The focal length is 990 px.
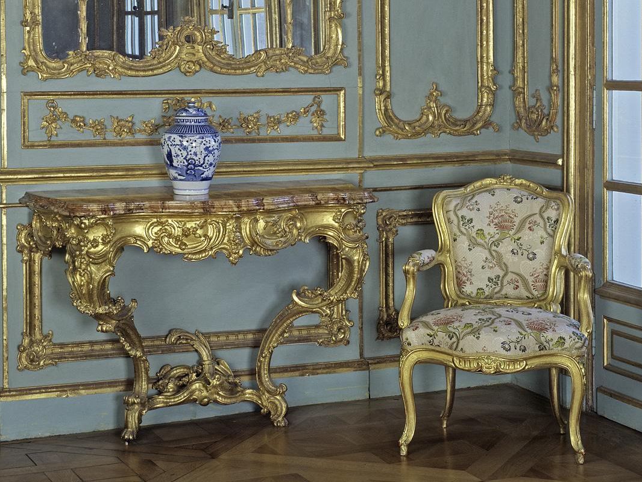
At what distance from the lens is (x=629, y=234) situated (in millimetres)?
4034

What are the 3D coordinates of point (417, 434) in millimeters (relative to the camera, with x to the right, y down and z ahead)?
(385, 772, 3953)

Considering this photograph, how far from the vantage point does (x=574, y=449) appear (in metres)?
3.62

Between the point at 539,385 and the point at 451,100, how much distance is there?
1.35 m

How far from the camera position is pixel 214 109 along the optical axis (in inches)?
161

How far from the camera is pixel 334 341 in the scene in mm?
4355

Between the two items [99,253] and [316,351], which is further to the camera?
[316,351]

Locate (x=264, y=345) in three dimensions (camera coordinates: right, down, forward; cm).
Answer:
(-23, 43, 412)

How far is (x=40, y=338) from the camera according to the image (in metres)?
3.96

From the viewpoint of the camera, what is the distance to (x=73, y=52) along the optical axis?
3.89 metres

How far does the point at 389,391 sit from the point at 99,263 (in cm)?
156

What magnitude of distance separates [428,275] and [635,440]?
118 centimetres

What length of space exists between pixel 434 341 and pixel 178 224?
3.36 feet

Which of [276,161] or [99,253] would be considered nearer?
[99,253]

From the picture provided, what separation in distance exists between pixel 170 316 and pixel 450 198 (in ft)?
4.15

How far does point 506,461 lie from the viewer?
143 inches

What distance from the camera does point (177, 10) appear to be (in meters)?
3.98

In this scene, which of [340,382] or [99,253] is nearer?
[99,253]

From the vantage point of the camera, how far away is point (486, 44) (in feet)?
14.8

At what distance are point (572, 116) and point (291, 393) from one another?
1697mm

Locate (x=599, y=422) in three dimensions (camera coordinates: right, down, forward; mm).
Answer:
(1148, 748, 4081)
